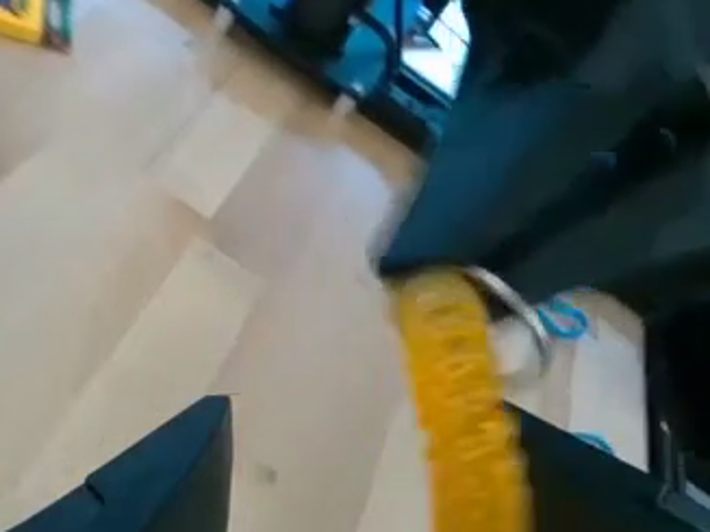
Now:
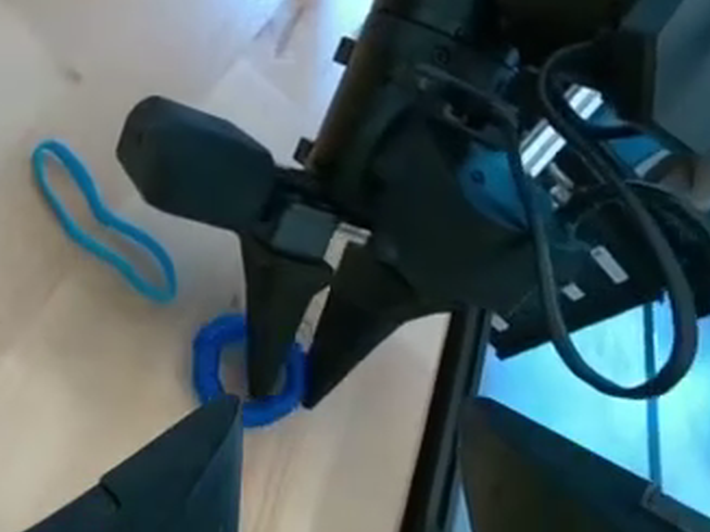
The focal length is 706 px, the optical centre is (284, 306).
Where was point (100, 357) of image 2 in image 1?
out of view
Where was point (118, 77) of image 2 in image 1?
[306, 456]
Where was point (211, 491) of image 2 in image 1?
on the gripper
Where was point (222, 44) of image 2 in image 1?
[386, 374]
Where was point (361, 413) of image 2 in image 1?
out of view
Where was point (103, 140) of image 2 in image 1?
out of view
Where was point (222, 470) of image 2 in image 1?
on the gripper
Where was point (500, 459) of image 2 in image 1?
on the gripper
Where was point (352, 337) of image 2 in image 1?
out of view
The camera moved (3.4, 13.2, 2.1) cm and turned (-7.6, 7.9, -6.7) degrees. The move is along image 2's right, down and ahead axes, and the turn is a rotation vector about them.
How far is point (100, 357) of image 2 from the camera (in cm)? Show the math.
In image 1: out of view, so can't triangulate
Depth ≈ 26.4 cm
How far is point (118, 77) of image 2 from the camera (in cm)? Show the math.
In image 1: (306, 456)
Lens distortion: small
Corrected for the turn = (306, 456) rotated by (7.6, -7.9, 6.7) degrees = (197, 357)
Disparity in y = 357 − 77 = 280 px
Pixels from centre = 357 − 306 = 51 px
Depth = (focal length × move down − pixels from centre × move ahead) / disparity = (706 × 13.2 − 51 × 2.1) / 280 = (9319.2 − 107.1) / 280 = 9212.1 / 280 = 32.9 cm
